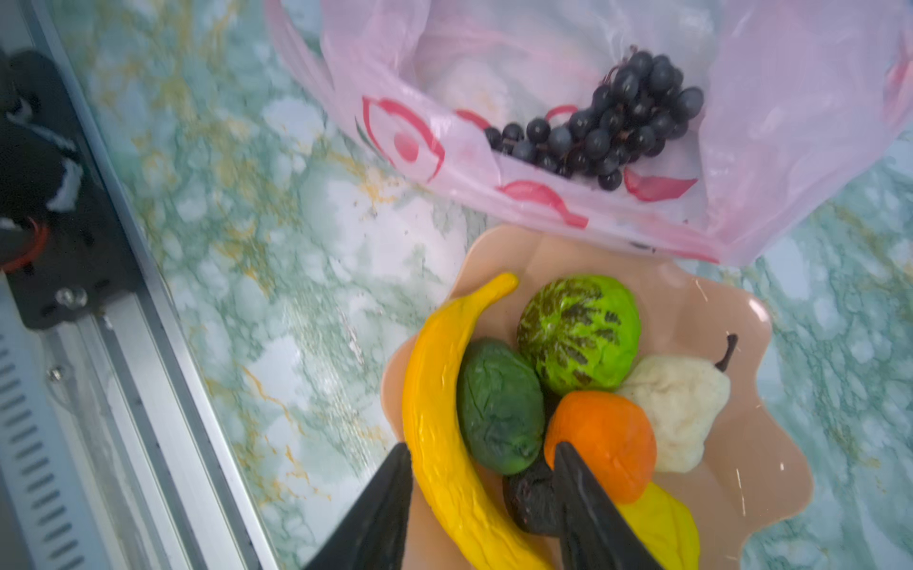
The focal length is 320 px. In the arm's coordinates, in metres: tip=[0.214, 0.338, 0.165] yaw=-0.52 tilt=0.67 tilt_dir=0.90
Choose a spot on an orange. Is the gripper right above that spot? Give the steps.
Orange: at (601, 443)
Going straight down, the gripper lands at: (458, 408)
Gap right in the picture ≈ 0.068 m
Gap up in the picture ≈ -0.010 m
Picture right, in the arm's axes = (cos(yaw), sin(yaw)) = (cos(-0.52), sin(-0.52)) = (0.868, -0.497)
Picture up, in the arm's axes = (-sin(yaw), cos(yaw)) = (0.497, 0.868)
Move = gap right × picture right + gap up × picture up = 0.068 × (0.868, -0.497) + (-0.010) × (0.497, 0.868) = (0.054, -0.042) m
New position = tip + move = (0.214, 0.338) + (0.054, -0.042) = (0.268, 0.296) m
Length of the move = √(0.054² + (-0.042)²) = 0.068 m
Lined up (within 0.02 m)? 0.068 ≥ 0.02, so no
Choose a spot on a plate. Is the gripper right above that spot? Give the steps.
Plate: at (732, 493)
Going straight down, the gripper lands at: (458, 408)
Gap right in the picture ≈ 0.185 m
Gap up in the picture ≈ -0.056 m
Picture right, in the arm's axes = (cos(yaw), sin(yaw)) = (cos(-0.52), sin(-0.52)) = (0.868, -0.497)
Picture up, in the arm's axes = (-sin(yaw), cos(yaw)) = (0.497, 0.868)
Move = gap right × picture right + gap up × picture up = 0.185 × (0.868, -0.497) + (-0.056) × (0.497, 0.868) = (0.133, -0.141) m
New position = tip + move = (0.214, 0.338) + (0.133, -0.141) = (0.347, 0.197) m
Length of the move = √(0.133² + (-0.141)²) = 0.194 m
Lined up (within 0.02 m)? 0.194 ≥ 0.02, so no
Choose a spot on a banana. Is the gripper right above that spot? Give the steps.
Banana: at (441, 396)
Going straight down, the gripper lands at: (458, 408)
Gap right in the picture ≈ -0.010 m
Gap up in the picture ≈ 0.007 m
Picture right, in the arm's axes = (cos(yaw), sin(yaw)) = (cos(-0.52), sin(-0.52)) = (0.868, -0.497)
Picture up, in the arm's axes = (-sin(yaw), cos(yaw)) = (0.497, 0.868)
Move = gap right × picture right + gap up × picture up = -0.010 × (0.868, -0.497) + 0.007 × (0.497, 0.868) = (-0.005, 0.011) m
New position = tip + move = (0.214, 0.338) + (-0.005, 0.011) = (0.209, 0.349) m
Length of the move = √((-0.005)² + 0.011²) = 0.012 m
Lined up (within 0.02 m)? 0.012 < 0.02, so yes
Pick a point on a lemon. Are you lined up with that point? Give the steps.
Lemon: at (661, 523)
Going straight down, the gripper lands at: (458, 408)
Gap right in the picture ≈ 0.110 m
Gap up in the picture ≈ -0.056 m
Picture right, in the arm's axes = (cos(yaw), sin(yaw)) = (cos(-0.52), sin(-0.52)) = (0.868, -0.497)
Picture up, in the arm's axes = (-sin(yaw), cos(yaw)) = (0.497, 0.868)
Move = gap right × picture right + gap up × picture up = 0.110 × (0.868, -0.497) + (-0.056) × (0.497, 0.868) = (0.068, -0.103) m
New position = tip + move = (0.214, 0.338) + (0.068, -0.103) = (0.282, 0.235) m
Length of the move = √(0.068² + (-0.103)²) = 0.123 m
Lined up (within 0.02 m)? 0.123 ≥ 0.02, so no
